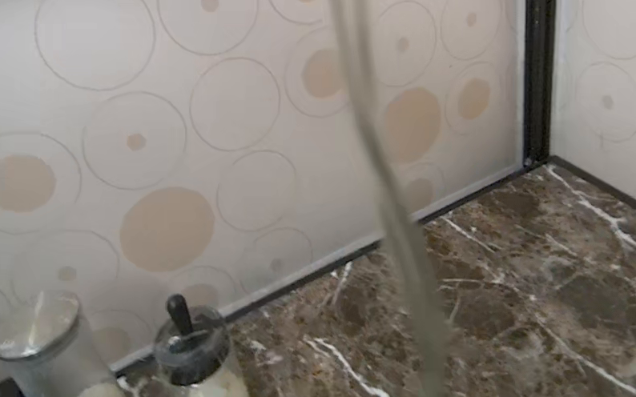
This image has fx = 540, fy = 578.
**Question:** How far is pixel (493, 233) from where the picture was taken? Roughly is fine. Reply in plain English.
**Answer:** The camera is 68 cm from pixel (493, 233).

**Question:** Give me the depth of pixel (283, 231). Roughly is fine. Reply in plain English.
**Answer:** Looks like 71 cm.

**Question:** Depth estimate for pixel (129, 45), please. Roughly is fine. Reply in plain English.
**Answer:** It's 53 cm away.

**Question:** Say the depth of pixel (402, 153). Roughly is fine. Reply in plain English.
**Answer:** Somewhere near 74 cm.

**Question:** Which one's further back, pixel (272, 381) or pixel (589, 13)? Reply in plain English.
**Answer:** I think pixel (589, 13).

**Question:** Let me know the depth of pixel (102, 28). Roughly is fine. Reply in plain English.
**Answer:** 51 cm.

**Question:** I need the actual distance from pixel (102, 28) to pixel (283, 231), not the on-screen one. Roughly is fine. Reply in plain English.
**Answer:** Somewhere around 32 cm.

